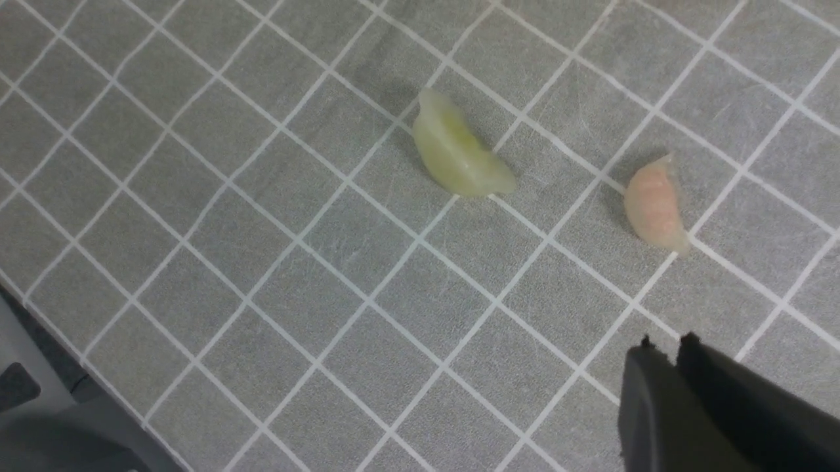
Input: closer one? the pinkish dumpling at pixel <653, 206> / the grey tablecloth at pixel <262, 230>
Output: the pinkish dumpling
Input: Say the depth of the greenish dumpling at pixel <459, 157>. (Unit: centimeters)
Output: 27.5 centimeters
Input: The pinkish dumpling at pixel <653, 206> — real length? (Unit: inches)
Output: 1.5 inches
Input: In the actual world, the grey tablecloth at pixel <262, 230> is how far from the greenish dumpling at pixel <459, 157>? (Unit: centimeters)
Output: 10.9 centimeters
